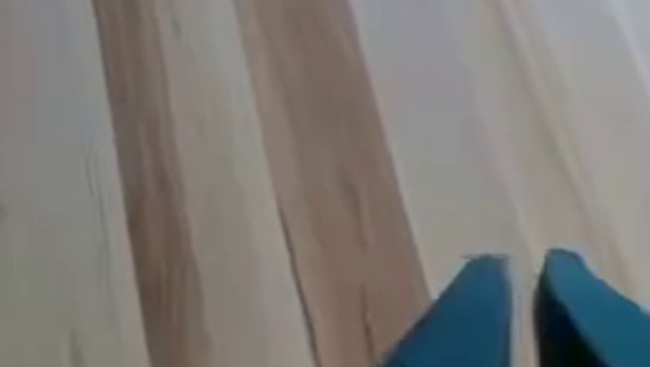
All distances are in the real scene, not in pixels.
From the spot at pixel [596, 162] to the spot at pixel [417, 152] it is 8.0 cm.
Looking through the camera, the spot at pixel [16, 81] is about 24.1 cm away.
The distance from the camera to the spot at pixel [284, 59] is 27.7 cm.
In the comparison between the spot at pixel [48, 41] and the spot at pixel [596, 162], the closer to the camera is the spot at pixel [48, 41].
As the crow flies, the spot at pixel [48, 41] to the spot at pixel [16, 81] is 1.6 cm.
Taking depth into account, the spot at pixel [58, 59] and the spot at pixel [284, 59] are 6.9 cm apart.
